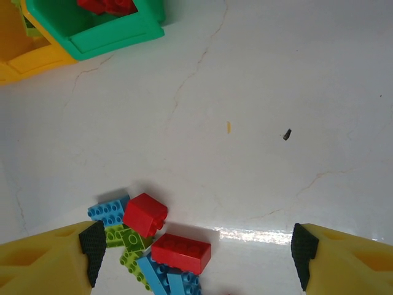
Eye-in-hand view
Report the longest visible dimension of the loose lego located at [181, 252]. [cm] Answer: 6.8 centimetres
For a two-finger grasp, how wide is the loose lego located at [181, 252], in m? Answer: 0.036 metres
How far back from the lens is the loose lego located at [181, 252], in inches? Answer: 10.6 inches
